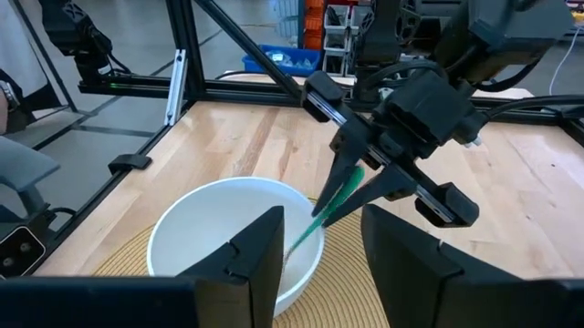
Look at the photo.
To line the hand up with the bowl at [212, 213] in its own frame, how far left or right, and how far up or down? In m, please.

0.098 m left; 0.103 m down

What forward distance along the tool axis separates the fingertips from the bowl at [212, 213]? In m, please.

0.181 m

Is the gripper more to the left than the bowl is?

no

